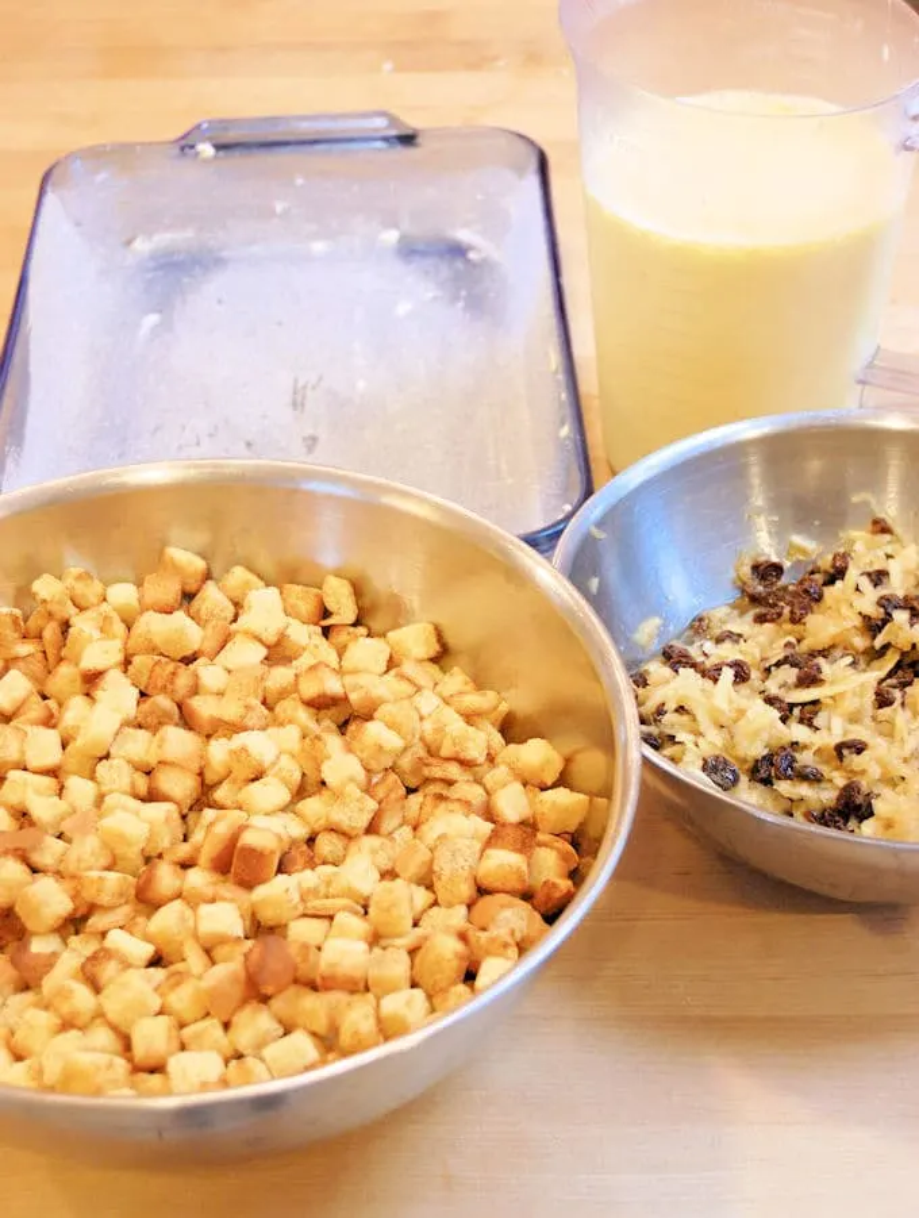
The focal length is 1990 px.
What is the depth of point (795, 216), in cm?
67.3
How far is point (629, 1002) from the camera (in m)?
0.60
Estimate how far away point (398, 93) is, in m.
0.99
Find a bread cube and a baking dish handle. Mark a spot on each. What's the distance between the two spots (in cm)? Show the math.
Bread cube: at (92, 1074), depth ≈ 52.0 cm
Baking dish handle: at (296, 131), depth ≈ 88.2 cm
Gap across the image ≈ 33.4 cm
Depth gap = 88.2 - 52.0 = 36.2 cm
Distance = √(gap across the image² + depth gap²) = √(33.4² + 36.2²) = 49.3 cm
